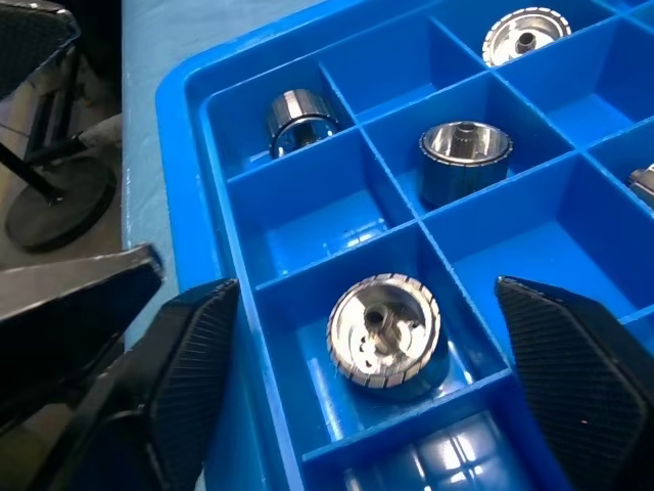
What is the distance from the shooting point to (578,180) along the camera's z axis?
0.425ft

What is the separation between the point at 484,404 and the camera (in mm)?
109

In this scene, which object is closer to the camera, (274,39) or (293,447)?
(293,447)

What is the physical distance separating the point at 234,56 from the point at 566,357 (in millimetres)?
161

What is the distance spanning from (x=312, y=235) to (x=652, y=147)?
0.124 metres

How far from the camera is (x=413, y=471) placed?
11.2 centimetres

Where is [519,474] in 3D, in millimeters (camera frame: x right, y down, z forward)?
(53, 62, 106)

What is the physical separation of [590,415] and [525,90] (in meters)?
0.137

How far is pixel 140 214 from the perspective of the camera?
0.211 meters

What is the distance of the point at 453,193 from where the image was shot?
14.9 cm

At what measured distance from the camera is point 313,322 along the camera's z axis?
0.145 meters

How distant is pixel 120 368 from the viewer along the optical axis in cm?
6.5

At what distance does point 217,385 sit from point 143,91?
0.866ft

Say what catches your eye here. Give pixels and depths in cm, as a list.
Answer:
- metal roller [383, 328]: 12.0 cm

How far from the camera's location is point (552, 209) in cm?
14.3

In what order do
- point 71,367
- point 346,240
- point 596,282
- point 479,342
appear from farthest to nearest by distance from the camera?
point 346,240, point 596,282, point 479,342, point 71,367

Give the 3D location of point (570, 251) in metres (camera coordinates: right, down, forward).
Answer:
(0.088, 0.003, 0.140)

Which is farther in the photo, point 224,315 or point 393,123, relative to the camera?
point 393,123
